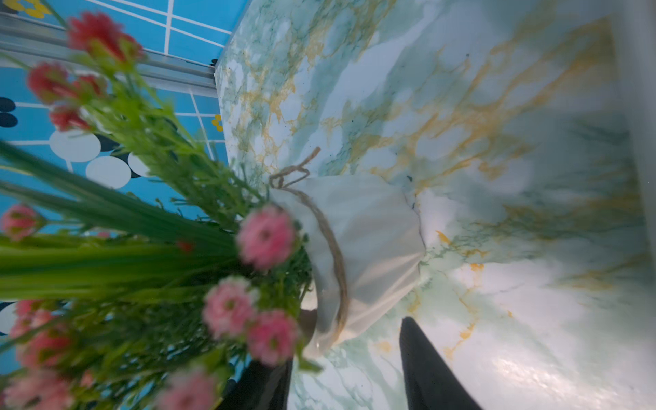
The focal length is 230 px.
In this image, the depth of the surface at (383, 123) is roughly 15.5 cm.
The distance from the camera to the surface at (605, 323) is 9.3 cm.
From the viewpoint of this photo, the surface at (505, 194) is 11.2 cm away.
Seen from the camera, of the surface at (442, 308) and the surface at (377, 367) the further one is the surface at (377, 367).
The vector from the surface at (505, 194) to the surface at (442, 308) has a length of 7.3 cm.
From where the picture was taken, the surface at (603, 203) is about 9.0 cm away.
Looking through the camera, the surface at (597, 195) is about 9.1 cm away.
